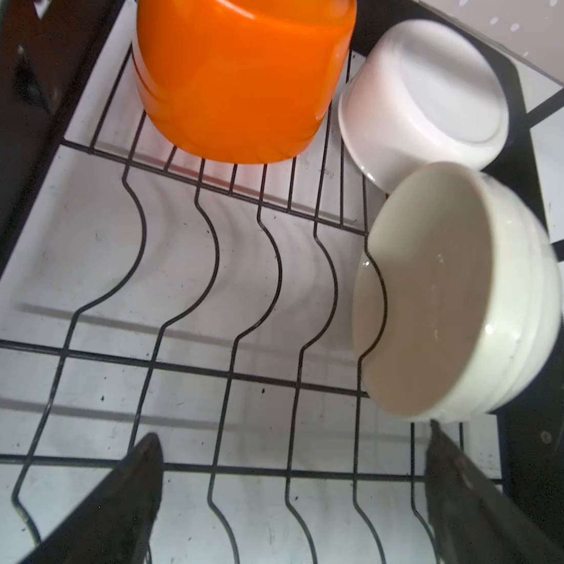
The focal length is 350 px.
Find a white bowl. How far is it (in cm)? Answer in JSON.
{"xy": [423, 102], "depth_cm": 20.0}
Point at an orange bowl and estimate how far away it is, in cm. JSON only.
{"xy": [243, 17], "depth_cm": 13.6}
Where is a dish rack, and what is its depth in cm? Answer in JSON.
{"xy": [38, 100], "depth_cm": 13.1}
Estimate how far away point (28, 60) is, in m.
0.117
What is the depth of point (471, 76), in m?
0.224
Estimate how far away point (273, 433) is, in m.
0.183
